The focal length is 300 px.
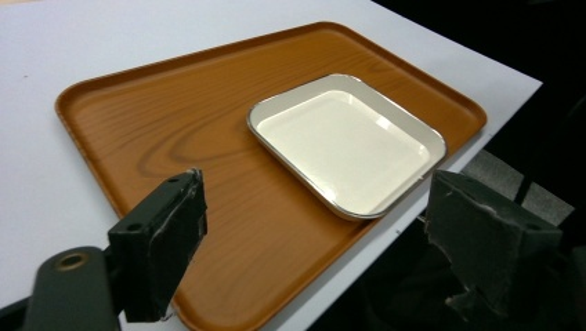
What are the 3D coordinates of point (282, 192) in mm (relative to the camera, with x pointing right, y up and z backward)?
(-9, -22, -245)

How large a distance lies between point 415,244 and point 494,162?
107.5 centimetres

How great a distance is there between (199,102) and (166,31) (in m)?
0.157

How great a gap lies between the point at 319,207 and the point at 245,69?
20.0 centimetres

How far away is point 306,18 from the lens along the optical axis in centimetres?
47.4

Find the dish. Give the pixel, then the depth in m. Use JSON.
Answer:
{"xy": [346, 142], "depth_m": 0.296}

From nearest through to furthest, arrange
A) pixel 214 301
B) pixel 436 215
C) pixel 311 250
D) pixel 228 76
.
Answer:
1. pixel 436 215
2. pixel 214 301
3. pixel 311 250
4. pixel 228 76

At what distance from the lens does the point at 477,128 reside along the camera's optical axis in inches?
12.85

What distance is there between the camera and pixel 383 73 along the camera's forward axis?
0.390m

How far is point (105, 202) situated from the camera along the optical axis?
0.214 m

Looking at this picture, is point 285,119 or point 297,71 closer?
point 285,119

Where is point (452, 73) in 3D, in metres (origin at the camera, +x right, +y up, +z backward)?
(0.226, 0.131, -0.423)

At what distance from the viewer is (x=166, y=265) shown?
2.83 inches

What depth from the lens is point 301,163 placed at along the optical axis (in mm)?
269

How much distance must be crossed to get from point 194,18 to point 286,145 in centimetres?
27.2

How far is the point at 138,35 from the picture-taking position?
0.369 metres

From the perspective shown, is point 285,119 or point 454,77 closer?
point 285,119

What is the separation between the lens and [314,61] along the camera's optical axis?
390mm
